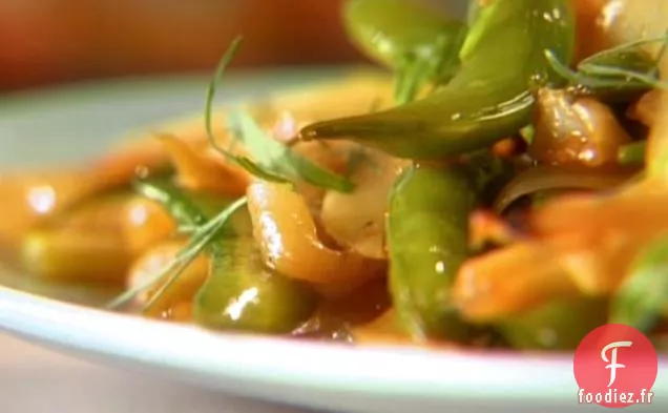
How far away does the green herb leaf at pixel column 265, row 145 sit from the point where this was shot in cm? Around 22.6 centimeters.
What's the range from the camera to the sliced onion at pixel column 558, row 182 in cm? About 21.4 centimeters from the camera.
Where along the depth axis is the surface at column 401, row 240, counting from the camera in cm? Maybe 21.0 centimeters.
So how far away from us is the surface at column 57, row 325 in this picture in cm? About 21.0 centimeters from the camera.
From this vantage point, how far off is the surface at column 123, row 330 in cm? It's 20.4 centimeters away.
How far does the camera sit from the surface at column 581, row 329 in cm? The camera is 19.6 centimeters from the surface at column 581, row 329.
